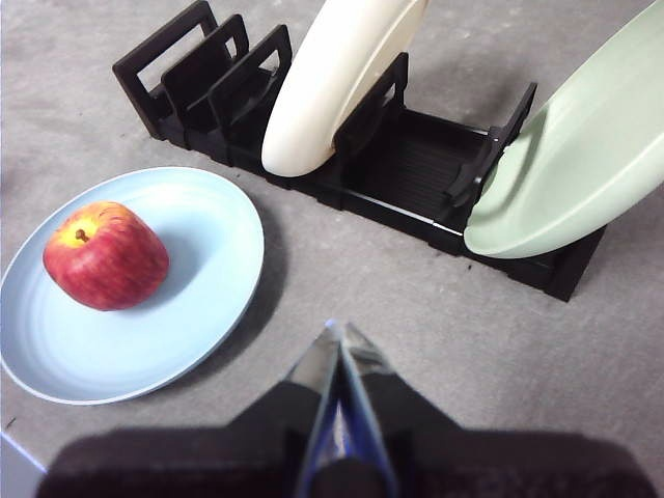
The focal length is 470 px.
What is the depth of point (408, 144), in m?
0.408
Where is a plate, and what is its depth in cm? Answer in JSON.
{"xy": [157, 323], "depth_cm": 33.6}
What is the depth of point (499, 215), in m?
0.332
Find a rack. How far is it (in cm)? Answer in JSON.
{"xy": [405, 171], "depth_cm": 39.1}
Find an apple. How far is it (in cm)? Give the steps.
Position in the image: (105, 256)
Edges: (65, 220), (147, 297)
Size in the image = √((147 - 65)² + (297 - 220)²) = 112 px
Real size ≈ 7.3 cm
Depth = focal length × real size / size in the image = 470 × 7.3 / 112 = 30.6 cm
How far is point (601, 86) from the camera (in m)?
0.328
